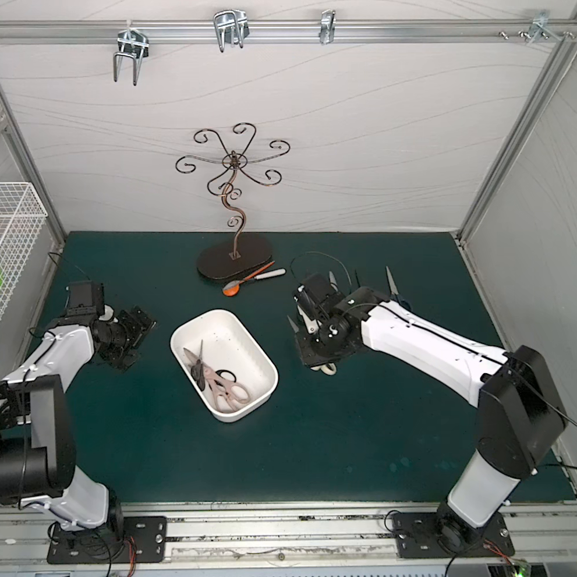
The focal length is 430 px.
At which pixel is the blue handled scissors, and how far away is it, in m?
(393, 289), 1.115 m
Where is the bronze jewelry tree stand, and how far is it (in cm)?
(240, 257), 116.5 cm
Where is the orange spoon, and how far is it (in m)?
(230, 289), 1.113 m
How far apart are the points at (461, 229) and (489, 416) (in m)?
0.916
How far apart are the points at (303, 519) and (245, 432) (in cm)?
19.0
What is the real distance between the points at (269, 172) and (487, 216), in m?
0.684
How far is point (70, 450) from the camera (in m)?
0.493
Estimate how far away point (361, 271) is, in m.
1.159
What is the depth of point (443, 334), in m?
0.549
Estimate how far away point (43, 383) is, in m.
0.474
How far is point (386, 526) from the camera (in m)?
0.753
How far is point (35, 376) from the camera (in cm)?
49.5
